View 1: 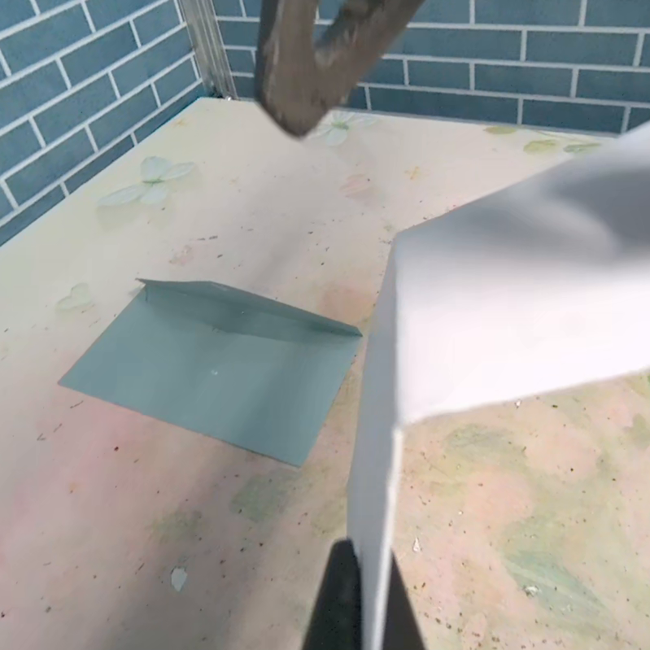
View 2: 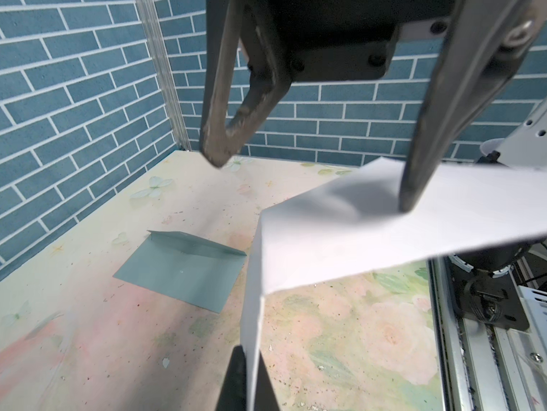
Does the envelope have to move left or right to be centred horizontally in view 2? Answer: right
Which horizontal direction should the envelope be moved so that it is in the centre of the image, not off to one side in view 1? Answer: right
